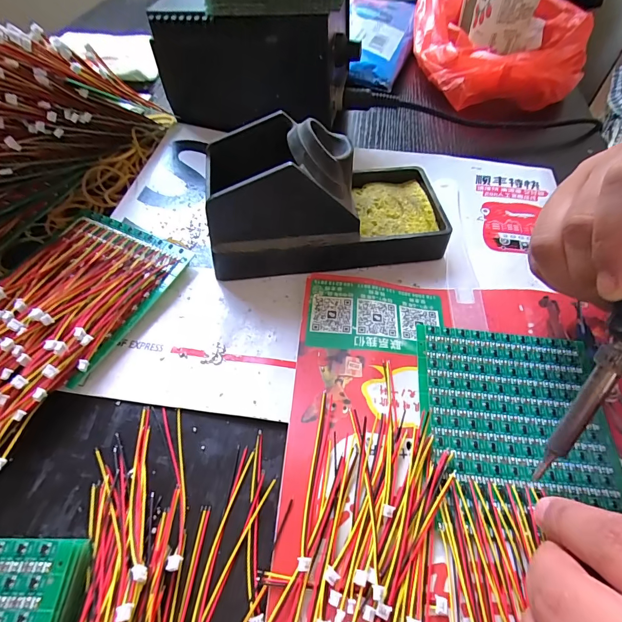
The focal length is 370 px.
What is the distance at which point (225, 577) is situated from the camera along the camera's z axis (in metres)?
0.152

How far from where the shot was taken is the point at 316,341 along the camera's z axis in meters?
0.207

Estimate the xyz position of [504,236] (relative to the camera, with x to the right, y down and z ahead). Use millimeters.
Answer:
(138, -53, 258)

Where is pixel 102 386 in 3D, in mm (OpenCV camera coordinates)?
(-108, 39, 196)

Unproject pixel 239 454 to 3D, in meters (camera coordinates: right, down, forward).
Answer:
(-0.034, 0.069, 0.180)

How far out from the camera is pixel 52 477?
0.173 meters

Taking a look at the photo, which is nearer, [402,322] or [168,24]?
[402,322]

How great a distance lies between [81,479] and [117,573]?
0.150 feet

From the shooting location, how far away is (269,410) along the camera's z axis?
7.36 inches

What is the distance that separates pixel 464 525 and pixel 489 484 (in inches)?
0.86

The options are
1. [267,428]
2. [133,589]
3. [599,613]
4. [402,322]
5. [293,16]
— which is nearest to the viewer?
[599,613]

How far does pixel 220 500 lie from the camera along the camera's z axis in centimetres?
16.9

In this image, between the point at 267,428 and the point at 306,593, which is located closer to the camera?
the point at 306,593

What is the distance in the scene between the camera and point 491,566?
15.2cm

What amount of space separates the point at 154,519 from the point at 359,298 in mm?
148

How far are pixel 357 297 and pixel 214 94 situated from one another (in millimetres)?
219

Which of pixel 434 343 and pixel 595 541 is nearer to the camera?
pixel 595 541

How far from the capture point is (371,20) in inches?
15.60

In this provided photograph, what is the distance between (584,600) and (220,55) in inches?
14.13

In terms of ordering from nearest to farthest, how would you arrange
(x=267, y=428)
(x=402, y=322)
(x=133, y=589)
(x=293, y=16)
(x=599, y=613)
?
(x=599, y=613)
(x=133, y=589)
(x=267, y=428)
(x=402, y=322)
(x=293, y=16)

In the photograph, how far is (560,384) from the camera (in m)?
0.192

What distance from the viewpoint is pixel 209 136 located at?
1.041 ft

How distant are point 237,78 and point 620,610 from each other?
1.168 feet
